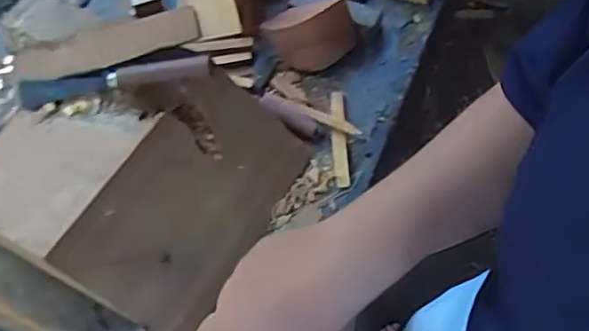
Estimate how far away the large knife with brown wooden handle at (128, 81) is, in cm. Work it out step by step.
Edges: (19, 98), (213, 66)
Actual size ≈ 25.4 cm
Size in pixels = √((213 − 19)² + (98 − 66)²) = 197 px
Focal length ≈ 590 px
Depth = focal length × actual size / size in pixels = 590 × 25.4 / 197 = 76.1 cm
